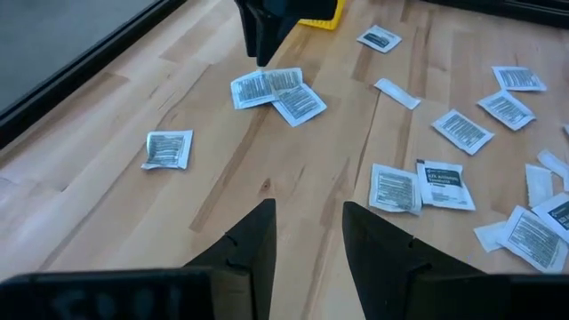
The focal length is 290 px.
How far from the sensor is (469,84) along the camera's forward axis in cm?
39.2

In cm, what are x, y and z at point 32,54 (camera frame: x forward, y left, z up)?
(181.3, 161.9, 68.6)

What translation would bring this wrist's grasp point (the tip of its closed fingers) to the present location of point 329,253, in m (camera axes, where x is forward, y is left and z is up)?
(0.140, -0.027, -0.060)

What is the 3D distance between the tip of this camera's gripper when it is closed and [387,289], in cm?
4.3

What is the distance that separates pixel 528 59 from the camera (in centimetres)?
43.3

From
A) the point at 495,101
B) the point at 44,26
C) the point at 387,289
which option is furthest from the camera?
the point at 44,26

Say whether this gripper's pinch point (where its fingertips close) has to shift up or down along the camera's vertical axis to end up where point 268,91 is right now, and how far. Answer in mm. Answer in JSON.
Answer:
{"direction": "up", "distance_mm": 107}

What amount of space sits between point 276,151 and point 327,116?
8.2 cm

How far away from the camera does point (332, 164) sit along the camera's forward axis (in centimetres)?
30.5

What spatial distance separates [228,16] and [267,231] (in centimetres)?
48.3

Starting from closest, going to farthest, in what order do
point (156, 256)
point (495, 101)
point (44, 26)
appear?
point (156, 256) → point (495, 101) → point (44, 26)

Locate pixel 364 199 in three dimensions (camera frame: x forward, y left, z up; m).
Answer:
(0.282, -0.076, -0.036)

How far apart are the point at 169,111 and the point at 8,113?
166 millimetres

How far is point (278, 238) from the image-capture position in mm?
256

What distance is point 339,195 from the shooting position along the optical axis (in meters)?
0.284

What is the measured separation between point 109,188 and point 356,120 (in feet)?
0.904

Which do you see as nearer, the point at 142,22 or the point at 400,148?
the point at 400,148

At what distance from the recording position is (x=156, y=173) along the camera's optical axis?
0.291 meters

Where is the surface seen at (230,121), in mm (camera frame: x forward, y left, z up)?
(337, 66, 48)

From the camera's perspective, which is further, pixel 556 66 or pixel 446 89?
pixel 556 66

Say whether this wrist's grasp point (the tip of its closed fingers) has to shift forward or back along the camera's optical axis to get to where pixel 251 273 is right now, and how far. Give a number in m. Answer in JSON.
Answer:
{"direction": "back", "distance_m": 0.049}

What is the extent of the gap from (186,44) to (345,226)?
415 millimetres

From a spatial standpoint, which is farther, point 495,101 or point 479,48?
point 479,48

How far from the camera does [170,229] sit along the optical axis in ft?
0.843

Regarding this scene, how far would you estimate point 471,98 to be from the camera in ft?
1.232

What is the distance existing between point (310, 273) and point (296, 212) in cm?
5.6

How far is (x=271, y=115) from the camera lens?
34.5 cm
